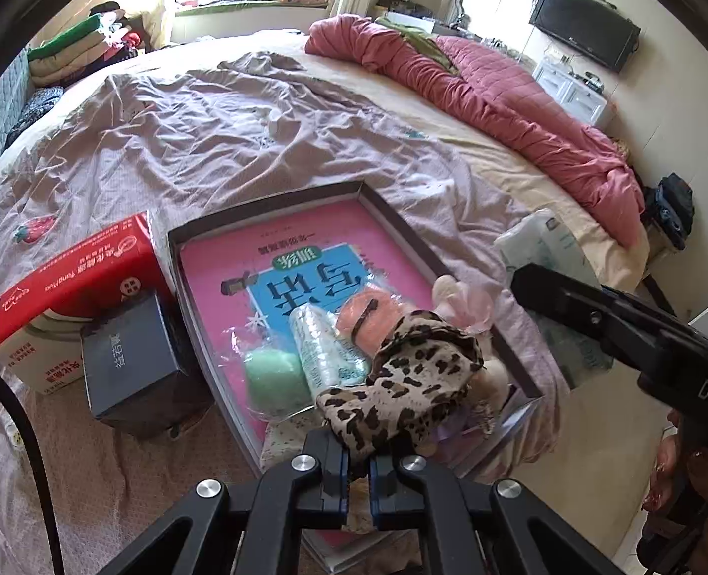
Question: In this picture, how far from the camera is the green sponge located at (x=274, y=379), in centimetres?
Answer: 17.8 centimetres

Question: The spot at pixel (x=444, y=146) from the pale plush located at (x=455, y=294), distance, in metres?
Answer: 0.383 metres

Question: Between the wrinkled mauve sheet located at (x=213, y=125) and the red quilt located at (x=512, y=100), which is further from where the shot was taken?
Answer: the red quilt

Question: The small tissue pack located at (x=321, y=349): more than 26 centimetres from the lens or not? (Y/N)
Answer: N

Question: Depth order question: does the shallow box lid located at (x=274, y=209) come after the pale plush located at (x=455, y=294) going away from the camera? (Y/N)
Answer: Y

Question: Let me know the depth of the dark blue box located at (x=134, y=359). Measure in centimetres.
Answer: 15.1 centimetres

